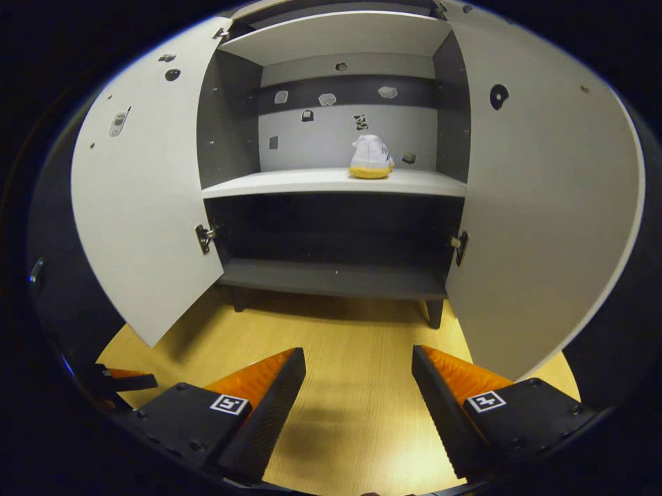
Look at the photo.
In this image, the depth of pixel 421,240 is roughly 0.54 metres.
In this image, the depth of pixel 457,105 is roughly 0.28 metres.
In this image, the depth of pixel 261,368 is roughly 0.11 metres.
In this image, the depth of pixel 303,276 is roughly 0.42 metres.
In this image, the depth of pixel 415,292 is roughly 0.36 metres.
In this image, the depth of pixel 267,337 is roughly 0.43 metres.
